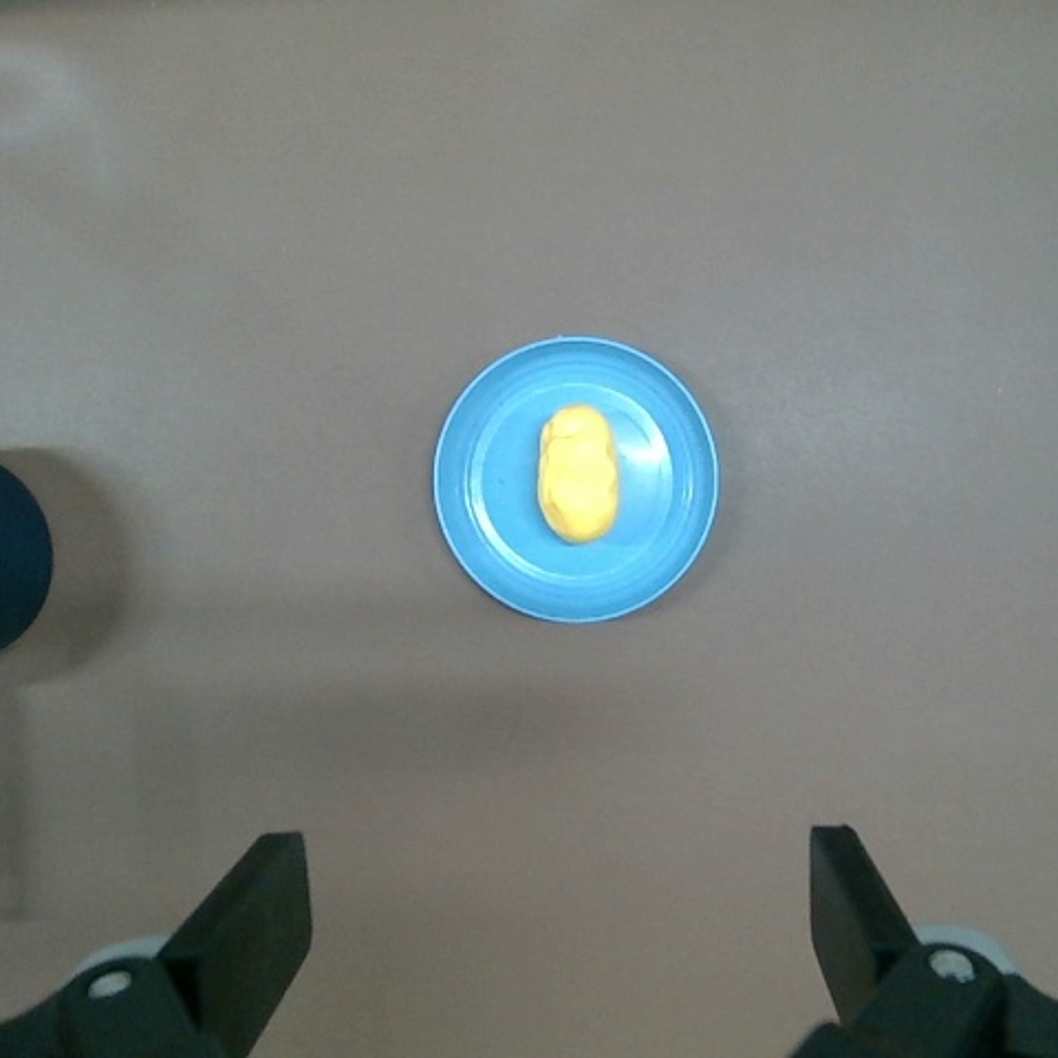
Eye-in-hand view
1. With the potato in the right hand and the plate @ 666,525 in the left, each pinched across its width, which hand has the larger gap between its fingers, right arm or left arm?
left arm
2. If you wanted to hide one of these under the other, which would go underneath, the potato or the plate @ 666,525?
the potato
